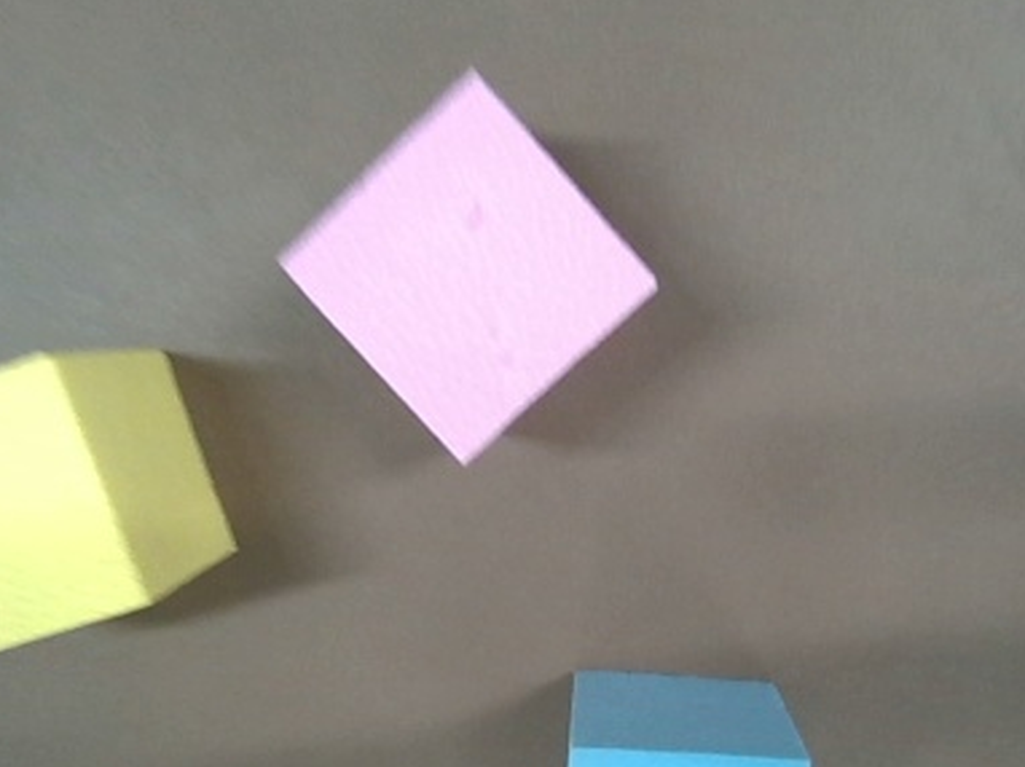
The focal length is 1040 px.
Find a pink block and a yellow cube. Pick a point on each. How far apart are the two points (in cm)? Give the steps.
Pink block: pixel (465, 269), depth ≈ 22.9 cm
Yellow cube: pixel (25, 500), depth ≈ 23.4 cm
Gap in the image plane ≈ 11.3 cm
Depth gap = 23.4 − 22.9 = 0.5 cm
Total distance = √(gap in the image plane² + depth gap²) = √(11.3² + 0.5²) = 11.3 cm
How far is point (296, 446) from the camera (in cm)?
29.6
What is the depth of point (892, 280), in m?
0.29
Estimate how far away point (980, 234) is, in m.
0.29
